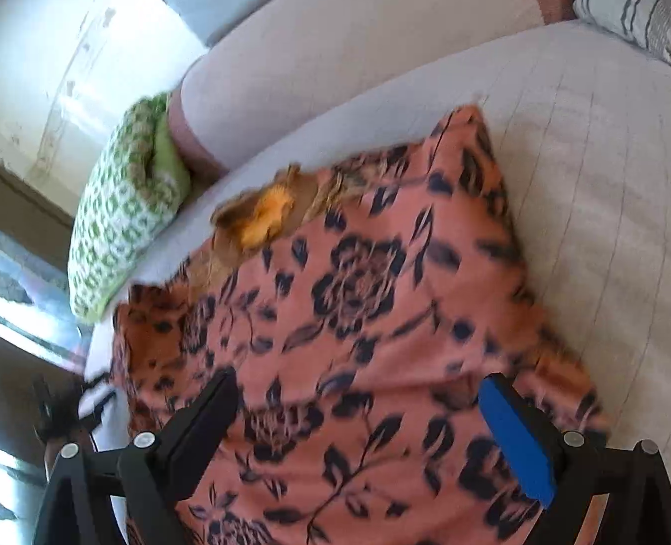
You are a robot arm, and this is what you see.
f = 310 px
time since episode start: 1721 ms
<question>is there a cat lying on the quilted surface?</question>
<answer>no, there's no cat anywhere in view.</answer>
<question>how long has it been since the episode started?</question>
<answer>1721 ms</answer>
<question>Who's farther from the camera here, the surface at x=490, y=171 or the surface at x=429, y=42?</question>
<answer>the surface at x=429, y=42</answer>
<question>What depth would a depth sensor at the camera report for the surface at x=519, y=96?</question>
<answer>21.3 centimeters</answer>
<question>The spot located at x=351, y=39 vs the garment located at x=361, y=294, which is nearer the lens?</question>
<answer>the garment</answer>
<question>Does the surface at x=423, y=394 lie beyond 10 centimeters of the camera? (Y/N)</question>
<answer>Y</answer>
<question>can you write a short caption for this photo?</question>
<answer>a gripper hovers over a reddish garment with dark flowers, laid on a pale quilted surface near some cushions.</answer>
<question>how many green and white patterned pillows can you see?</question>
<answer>just one</answer>
